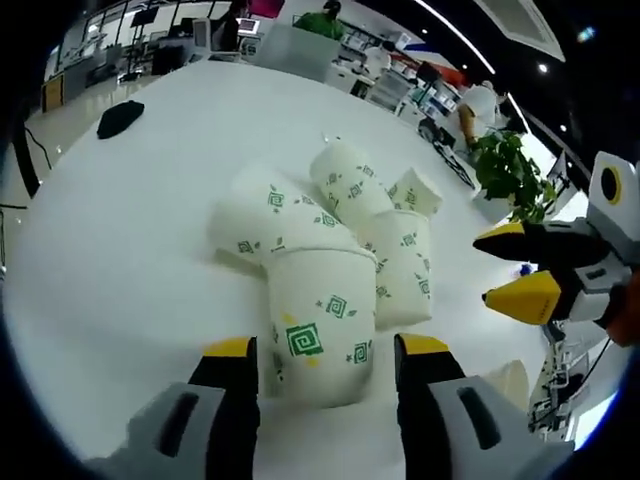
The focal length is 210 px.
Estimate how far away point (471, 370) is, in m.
0.181
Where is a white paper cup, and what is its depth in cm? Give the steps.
Position in the image: (343, 174)
Edge pixels: (325, 196), (373, 169)
Size in the image = sqrt((373 - 325)**2 + (196 - 169)**2) = 55 px
True size ~ 5.8 cm
Distance from the camera = focal length * true size / size in the image = 210 * 5.8 / 55 = 22.1 cm
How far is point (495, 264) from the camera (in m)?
0.390
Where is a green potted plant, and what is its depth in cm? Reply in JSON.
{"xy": [494, 167], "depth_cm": 48.6}
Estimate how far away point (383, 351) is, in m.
0.163
